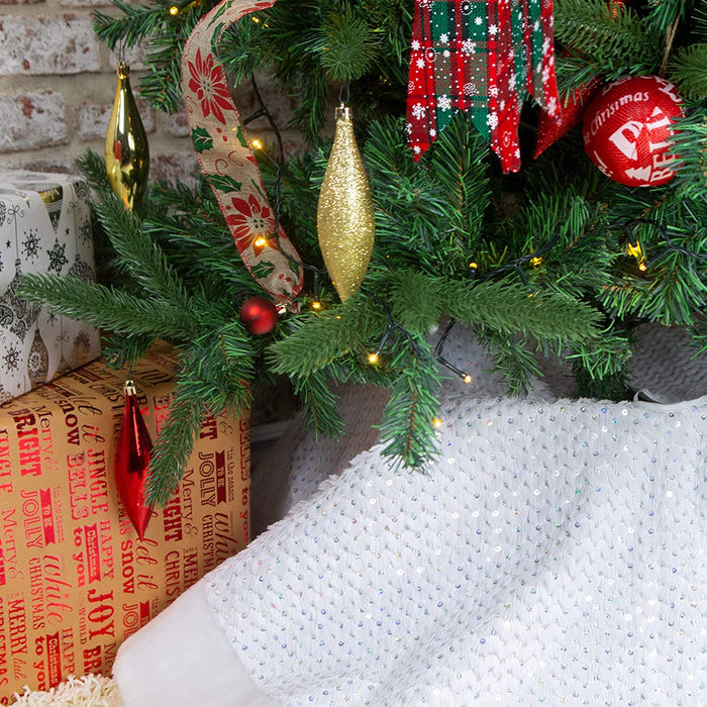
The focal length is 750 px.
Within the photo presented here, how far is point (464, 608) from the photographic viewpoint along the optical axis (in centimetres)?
65

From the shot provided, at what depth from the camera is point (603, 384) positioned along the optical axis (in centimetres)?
73

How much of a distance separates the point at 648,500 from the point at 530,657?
16 centimetres

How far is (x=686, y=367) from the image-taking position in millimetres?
777

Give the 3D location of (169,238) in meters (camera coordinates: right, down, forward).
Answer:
(-0.18, -0.11, 0.74)

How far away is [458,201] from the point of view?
2.00ft

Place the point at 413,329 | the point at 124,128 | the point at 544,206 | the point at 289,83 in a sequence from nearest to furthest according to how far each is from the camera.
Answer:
the point at 413,329
the point at 544,206
the point at 124,128
the point at 289,83

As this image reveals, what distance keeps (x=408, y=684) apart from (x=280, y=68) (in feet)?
1.90

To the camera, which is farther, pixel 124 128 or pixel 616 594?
pixel 124 128

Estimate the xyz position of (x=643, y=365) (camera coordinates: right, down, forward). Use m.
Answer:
(0.31, 0.01, 0.80)

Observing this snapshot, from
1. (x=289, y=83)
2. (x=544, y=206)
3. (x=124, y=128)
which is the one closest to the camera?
(x=544, y=206)

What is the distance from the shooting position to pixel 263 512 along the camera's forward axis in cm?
93

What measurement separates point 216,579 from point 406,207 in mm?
384

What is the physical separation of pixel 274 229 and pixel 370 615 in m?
0.35

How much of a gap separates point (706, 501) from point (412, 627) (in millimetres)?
267

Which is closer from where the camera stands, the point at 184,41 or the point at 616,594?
the point at 616,594

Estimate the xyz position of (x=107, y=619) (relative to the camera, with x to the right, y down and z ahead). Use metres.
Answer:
(-0.24, 0.26, 0.73)

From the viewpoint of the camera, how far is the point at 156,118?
1011 millimetres

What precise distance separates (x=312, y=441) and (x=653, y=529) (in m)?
0.42

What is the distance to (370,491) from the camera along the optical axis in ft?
2.23

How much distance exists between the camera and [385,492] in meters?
0.67

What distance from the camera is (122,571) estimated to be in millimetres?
735
